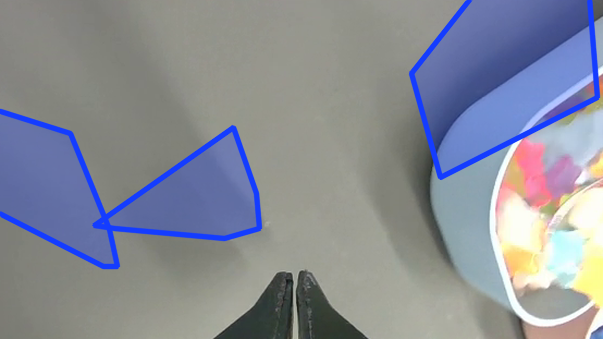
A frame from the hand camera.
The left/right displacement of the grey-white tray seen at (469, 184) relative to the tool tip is 2.6 in to the right.
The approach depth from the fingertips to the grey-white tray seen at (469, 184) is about 1.3 in.
